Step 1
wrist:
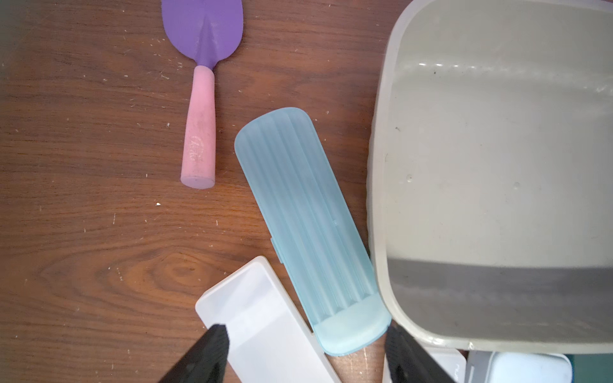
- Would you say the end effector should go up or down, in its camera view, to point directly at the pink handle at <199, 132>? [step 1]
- Up.
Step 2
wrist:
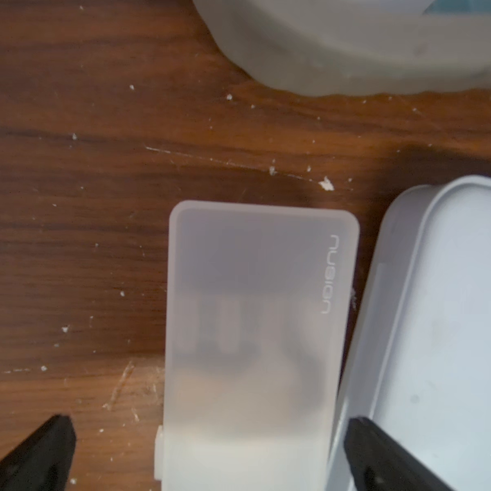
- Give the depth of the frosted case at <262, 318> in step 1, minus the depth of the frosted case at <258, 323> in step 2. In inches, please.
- 3.8 inches.
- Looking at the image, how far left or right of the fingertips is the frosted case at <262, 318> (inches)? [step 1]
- 1.6 inches to the left.
